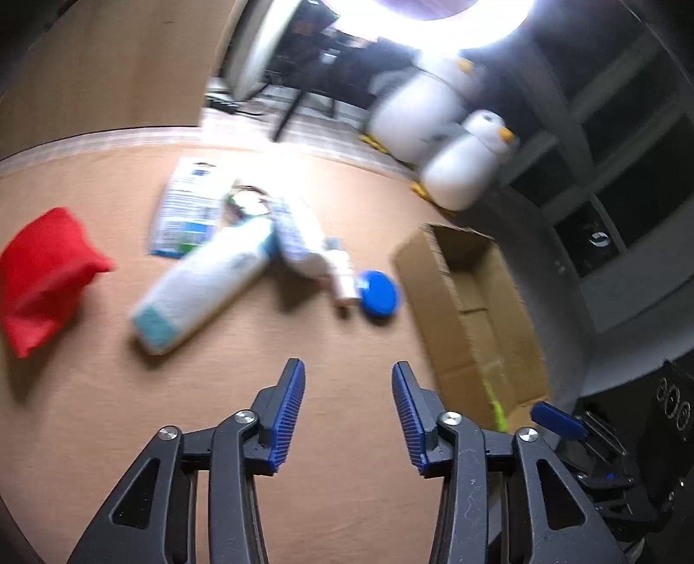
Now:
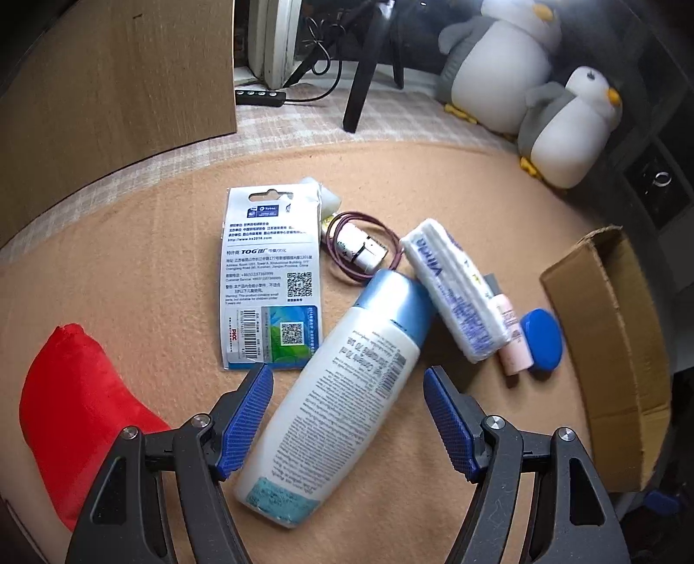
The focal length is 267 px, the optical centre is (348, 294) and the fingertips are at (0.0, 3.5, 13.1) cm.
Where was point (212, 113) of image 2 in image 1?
[187, 109]
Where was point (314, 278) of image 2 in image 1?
[217, 212]
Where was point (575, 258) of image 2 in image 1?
[414, 238]
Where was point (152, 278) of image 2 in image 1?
[120, 199]
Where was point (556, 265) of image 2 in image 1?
[404, 247]
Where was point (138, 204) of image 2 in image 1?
[123, 155]
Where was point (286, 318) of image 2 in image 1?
[195, 229]
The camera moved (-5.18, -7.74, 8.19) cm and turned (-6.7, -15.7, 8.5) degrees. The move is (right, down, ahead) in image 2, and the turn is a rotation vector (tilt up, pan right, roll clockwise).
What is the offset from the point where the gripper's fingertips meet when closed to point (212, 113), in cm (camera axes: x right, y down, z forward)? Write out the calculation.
Match in image 1: (187, 109)
Lens distortion: too large to triangulate
Depth by eye ≈ 19.0 cm
Right of the camera ≈ -13.2 cm
Down from the camera ≈ -17.5 cm
Offset = (right, down, depth) - fingertips = (-13.2, -17.5, 19.0) - (0.0, 3.5, 13.1) = (-13.2, -21.0, 5.9) cm
Between the fingers? no
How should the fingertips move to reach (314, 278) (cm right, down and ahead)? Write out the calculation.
Match in image 1: (217, 212)
Lens distortion: too large to triangulate
Depth by eye ≈ 14.2 cm
Right of the camera = (x - centre x) · depth / focal length = (314 - 348) · 14.2 / 267 = -1.8 cm
Down from the camera = (y - centre y) · depth / focal length = (278 - 294) · 14.2 / 267 = -0.9 cm
Offset = (right, down, depth) - fingertips = (-1.8, -0.9, 14.2) - (0.0, 3.5, 13.1) = (-1.8, -4.4, 1.1) cm
Between the fingers? no
